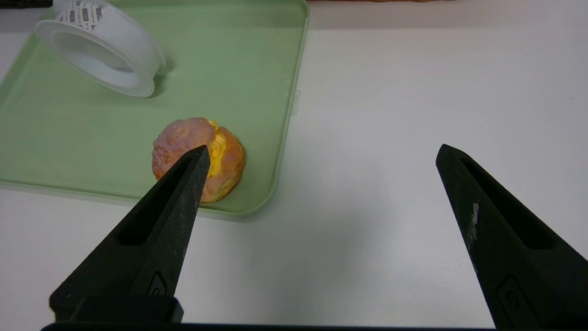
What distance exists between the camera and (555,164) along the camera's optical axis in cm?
24.1

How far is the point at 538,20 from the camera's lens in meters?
0.29

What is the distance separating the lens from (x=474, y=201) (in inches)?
3.45

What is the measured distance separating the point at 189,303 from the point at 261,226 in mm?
87

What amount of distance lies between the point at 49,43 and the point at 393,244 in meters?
0.36

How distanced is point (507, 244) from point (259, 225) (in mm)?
211

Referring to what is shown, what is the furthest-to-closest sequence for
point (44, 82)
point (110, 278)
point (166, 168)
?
point (44, 82), point (166, 168), point (110, 278)

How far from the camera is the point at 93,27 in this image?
0.25 meters

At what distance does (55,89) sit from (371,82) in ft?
1.25

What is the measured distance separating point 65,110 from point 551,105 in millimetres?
507

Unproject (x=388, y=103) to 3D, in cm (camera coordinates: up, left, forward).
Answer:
(6.1, -8.8, 28.6)

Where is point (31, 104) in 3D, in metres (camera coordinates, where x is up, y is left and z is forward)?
(0.077, 0.327, 0.363)

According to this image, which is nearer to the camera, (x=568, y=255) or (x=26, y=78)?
(x=568, y=255)

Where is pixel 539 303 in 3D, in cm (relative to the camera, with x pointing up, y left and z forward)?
(-2.8, -5.1, 6.2)

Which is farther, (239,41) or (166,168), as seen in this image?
(239,41)

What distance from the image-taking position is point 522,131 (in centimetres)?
25.5

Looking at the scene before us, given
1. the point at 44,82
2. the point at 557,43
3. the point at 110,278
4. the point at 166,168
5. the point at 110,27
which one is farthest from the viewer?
the point at 44,82

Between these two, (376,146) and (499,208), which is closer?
(499,208)

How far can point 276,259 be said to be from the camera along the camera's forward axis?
25.0 cm

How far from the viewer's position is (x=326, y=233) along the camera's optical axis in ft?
0.82

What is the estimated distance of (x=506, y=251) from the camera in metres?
0.07

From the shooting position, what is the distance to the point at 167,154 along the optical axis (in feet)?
0.77

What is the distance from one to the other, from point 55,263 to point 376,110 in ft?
1.11
